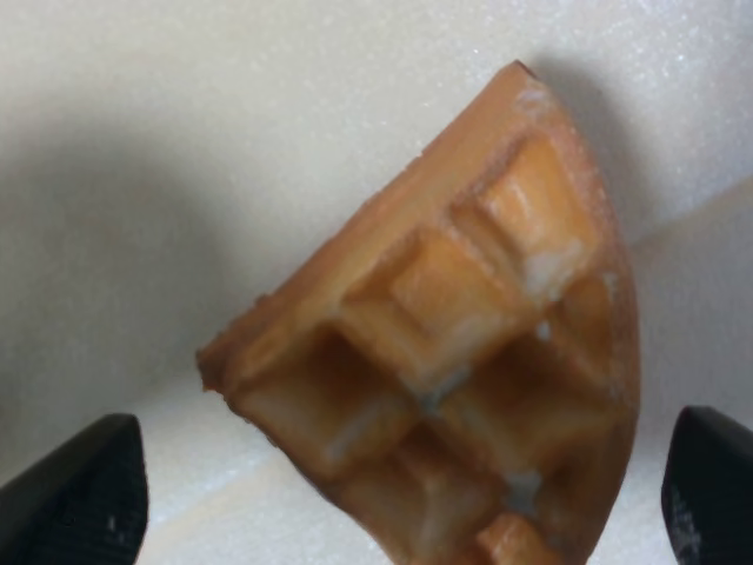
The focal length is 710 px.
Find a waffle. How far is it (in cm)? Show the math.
Position in the image: (440, 370)
Edge pixels: (338, 507), (620, 243)
Span in pixels = sqrt((620 - 338)**2 + (507 - 243)**2) = 386 px
True span ~ 6.9 cm
Distance from the camera = focal length * true span / span in pixels = 710 * 6.9 / 386 = 12.7 cm
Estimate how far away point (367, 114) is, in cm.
14.7
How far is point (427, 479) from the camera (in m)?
0.131
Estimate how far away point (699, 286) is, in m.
0.156
